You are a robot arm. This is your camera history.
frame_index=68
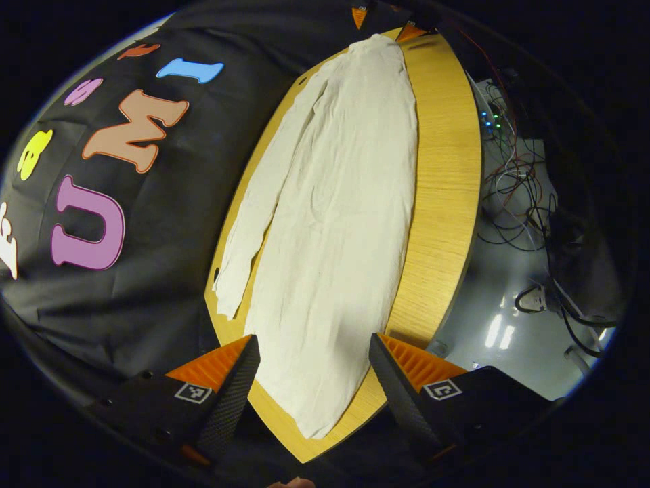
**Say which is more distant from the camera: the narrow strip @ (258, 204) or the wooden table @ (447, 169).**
narrow strip

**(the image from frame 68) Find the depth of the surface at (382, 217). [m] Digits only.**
0.170

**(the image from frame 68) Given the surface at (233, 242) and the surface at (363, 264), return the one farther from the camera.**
surface at (233, 242)

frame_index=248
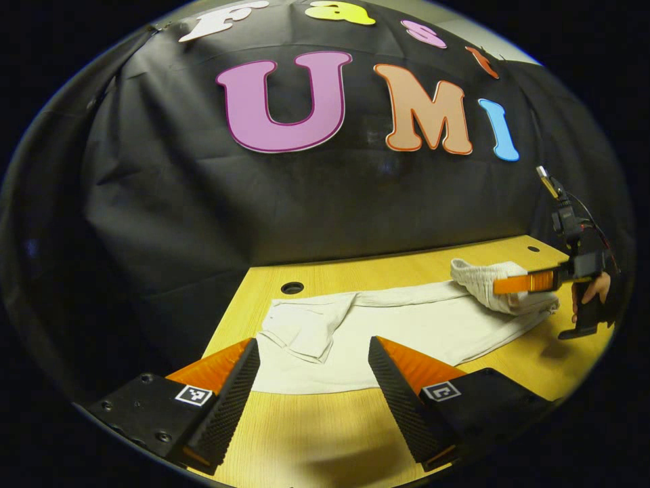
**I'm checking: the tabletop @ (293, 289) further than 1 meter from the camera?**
Nope

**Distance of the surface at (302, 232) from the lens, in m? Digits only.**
0.552

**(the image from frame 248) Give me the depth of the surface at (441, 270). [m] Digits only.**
0.488

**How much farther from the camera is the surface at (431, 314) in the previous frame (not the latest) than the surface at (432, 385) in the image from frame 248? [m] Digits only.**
0.056

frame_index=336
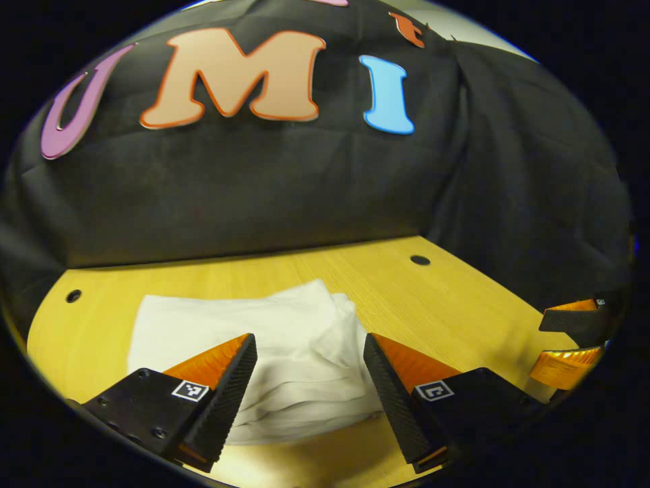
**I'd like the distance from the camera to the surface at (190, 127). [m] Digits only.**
0.273

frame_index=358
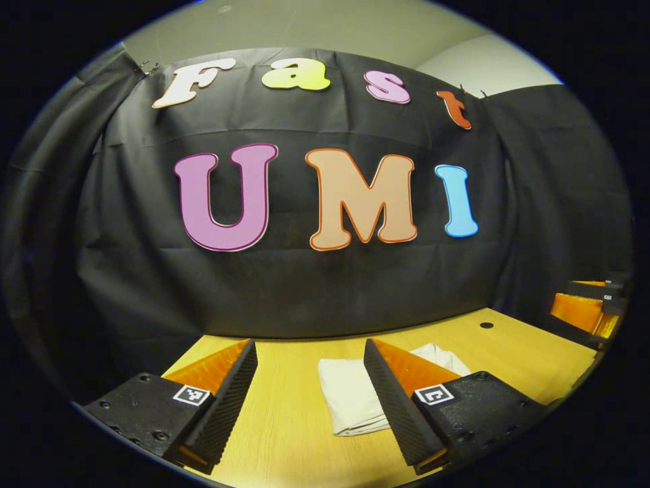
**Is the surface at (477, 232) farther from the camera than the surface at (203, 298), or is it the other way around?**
surface at (477, 232)

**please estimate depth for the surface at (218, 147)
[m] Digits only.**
0.468

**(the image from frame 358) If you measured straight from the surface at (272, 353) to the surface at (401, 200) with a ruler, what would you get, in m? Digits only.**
0.606

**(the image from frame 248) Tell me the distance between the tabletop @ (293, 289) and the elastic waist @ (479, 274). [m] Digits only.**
0.380

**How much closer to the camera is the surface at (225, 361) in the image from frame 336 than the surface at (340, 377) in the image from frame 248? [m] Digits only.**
0.124

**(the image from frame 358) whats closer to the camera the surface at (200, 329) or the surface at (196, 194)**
surface at (196, 194)

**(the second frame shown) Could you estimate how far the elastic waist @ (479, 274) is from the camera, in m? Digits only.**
0.292

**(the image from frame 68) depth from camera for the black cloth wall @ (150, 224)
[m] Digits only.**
0.518

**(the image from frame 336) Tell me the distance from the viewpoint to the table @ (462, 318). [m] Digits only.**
0.323

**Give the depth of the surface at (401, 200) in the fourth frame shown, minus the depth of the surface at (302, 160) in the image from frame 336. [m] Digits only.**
0.173

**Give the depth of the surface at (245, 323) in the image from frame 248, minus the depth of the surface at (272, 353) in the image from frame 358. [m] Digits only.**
-0.170

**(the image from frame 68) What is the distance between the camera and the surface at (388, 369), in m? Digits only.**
0.097

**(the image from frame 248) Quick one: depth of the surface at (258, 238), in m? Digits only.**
0.545

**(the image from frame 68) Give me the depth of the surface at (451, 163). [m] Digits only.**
0.132

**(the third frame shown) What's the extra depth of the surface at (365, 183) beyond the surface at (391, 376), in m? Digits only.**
0.407

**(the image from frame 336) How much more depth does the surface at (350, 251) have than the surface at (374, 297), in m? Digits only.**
0.162

